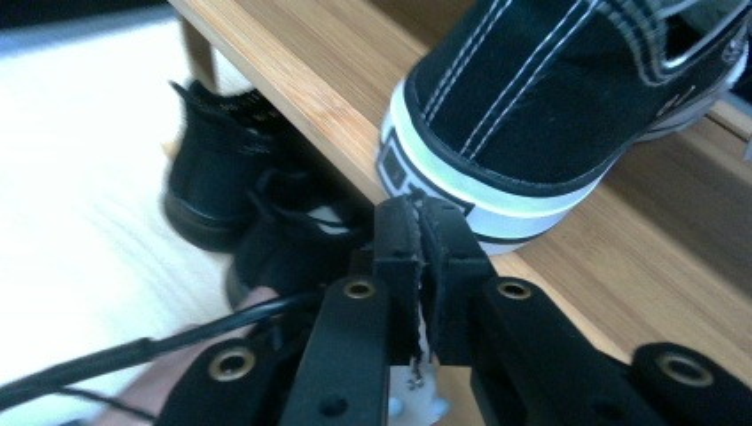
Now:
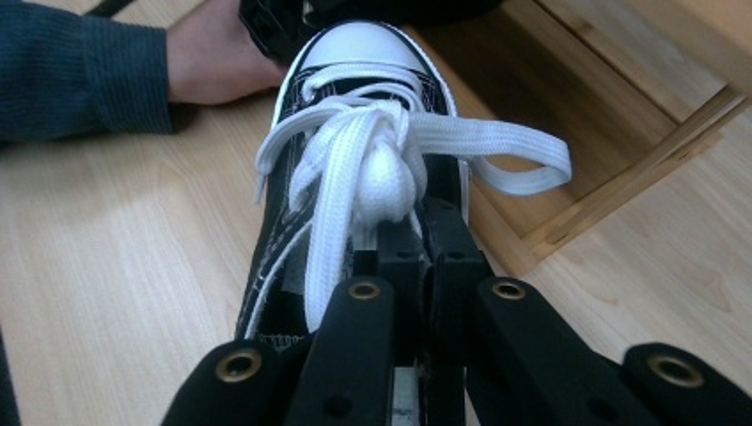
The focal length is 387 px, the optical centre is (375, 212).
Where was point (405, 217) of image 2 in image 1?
moved
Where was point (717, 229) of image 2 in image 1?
out of view
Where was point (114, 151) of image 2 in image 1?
out of view
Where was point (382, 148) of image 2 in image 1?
out of view
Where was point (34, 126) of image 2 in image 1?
out of view
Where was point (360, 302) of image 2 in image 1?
on the gripper
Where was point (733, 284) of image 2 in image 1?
out of view
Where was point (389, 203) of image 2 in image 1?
out of view
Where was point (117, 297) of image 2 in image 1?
out of view
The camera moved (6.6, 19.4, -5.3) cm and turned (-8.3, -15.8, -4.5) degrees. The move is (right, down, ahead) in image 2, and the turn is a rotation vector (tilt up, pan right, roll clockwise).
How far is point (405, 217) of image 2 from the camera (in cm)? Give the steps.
Match in image 1: it moved, so can't triangulate
Depth ≈ 9.8 cm
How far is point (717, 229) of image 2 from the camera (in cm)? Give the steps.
Match in image 1: out of view, so can't triangulate
Depth ≈ 28.9 cm
